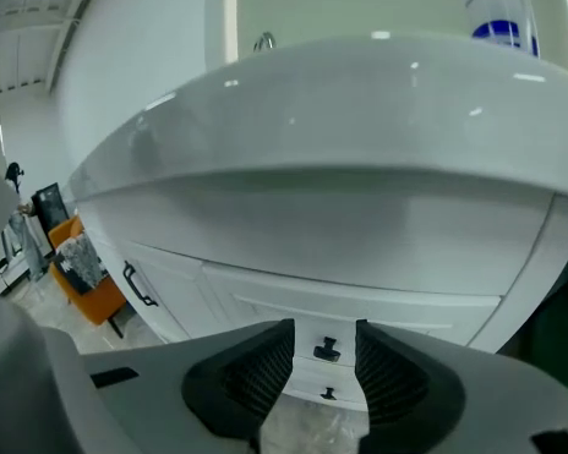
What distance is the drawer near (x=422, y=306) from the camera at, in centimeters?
10.9 centimeters.
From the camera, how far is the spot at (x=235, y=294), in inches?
8.1 inches.
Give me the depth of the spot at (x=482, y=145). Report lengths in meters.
0.050 meters.
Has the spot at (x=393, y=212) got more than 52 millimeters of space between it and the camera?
Yes.
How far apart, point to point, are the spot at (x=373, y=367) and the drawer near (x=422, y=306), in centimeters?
7.5 centimeters.
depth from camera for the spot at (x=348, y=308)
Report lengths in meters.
0.143 meters.
